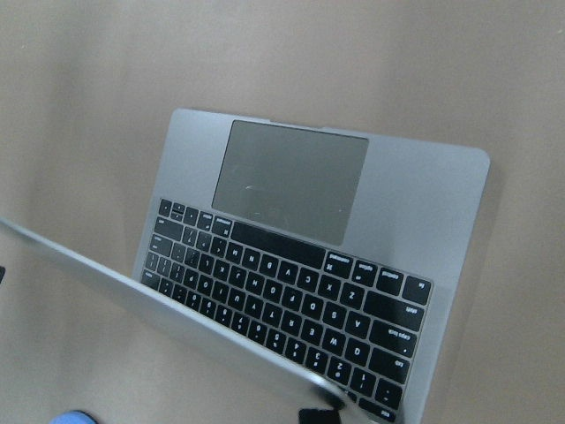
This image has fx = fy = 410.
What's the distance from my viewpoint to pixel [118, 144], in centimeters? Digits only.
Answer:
47.7
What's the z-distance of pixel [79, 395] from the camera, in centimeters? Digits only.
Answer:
46.9
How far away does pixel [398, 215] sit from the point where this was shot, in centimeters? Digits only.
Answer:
29.4
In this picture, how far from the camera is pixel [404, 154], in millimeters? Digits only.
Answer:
296
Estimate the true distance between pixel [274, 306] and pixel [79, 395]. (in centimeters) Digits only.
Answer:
29.6
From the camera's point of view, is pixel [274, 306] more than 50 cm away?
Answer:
No
